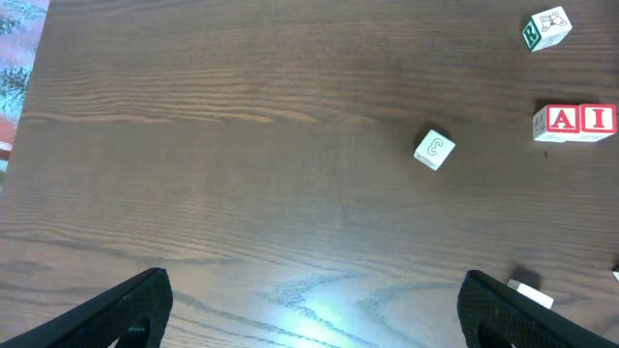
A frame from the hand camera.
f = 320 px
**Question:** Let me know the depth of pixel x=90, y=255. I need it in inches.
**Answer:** about 17.3 inches

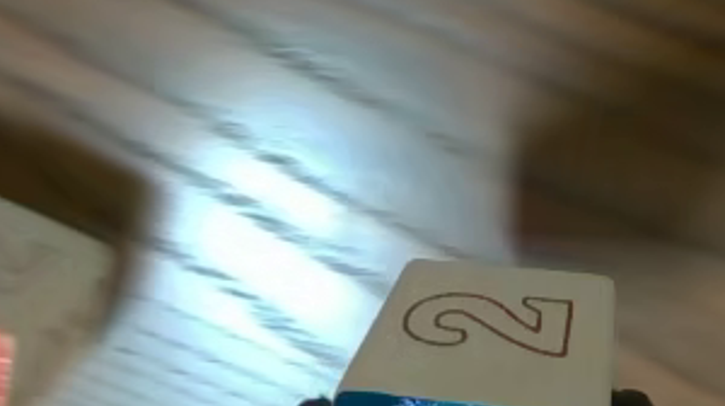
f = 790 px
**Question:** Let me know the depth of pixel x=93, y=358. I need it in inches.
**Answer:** about 6.8 inches

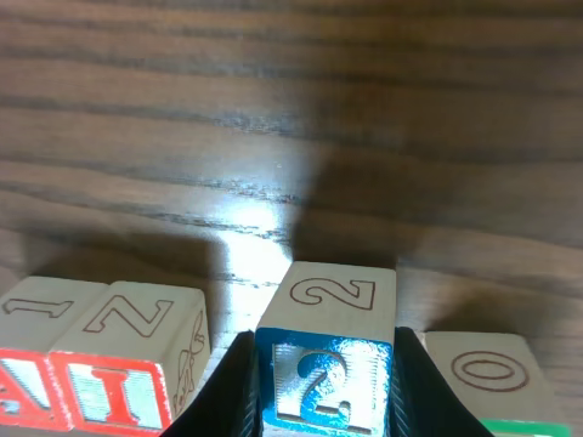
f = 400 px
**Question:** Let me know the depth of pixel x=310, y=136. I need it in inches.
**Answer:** about 3.8 inches

